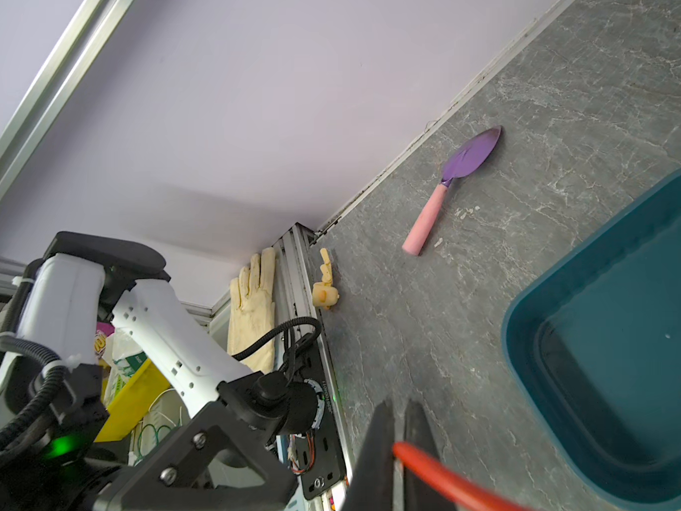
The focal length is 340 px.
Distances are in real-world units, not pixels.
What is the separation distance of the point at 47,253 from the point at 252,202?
26.7cm

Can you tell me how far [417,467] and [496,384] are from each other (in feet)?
1.080

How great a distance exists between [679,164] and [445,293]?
0.907ft

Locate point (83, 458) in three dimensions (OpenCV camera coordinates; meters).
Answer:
(-0.183, 0.137, 0.292)

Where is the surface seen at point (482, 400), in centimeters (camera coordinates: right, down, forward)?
(15.5, 14.7, 35.4)

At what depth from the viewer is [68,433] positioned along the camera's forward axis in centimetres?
28.7

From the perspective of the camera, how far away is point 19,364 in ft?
1.018

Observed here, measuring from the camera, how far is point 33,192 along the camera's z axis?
528 millimetres

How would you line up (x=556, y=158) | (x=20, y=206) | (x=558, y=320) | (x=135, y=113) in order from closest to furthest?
(x=558, y=320), (x=556, y=158), (x=135, y=113), (x=20, y=206)

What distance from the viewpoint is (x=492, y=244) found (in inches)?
15.53

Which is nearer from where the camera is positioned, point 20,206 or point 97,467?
point 97,467

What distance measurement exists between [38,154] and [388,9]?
19.13 inches

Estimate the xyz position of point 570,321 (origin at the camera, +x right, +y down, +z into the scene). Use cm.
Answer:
(23.1, 6.2, 30.7)

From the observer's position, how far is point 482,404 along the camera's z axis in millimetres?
353

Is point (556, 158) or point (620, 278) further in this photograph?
point (556, 158)

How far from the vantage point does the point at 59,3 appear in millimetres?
383

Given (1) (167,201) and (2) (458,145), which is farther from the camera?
(1) (167,201)

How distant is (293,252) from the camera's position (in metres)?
0.677

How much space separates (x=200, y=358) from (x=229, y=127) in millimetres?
296

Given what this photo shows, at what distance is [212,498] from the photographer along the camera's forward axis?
0.188m

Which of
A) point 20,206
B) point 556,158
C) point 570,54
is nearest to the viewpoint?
point 556,158

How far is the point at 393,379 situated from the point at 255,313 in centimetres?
32.5

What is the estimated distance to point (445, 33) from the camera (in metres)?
0.461
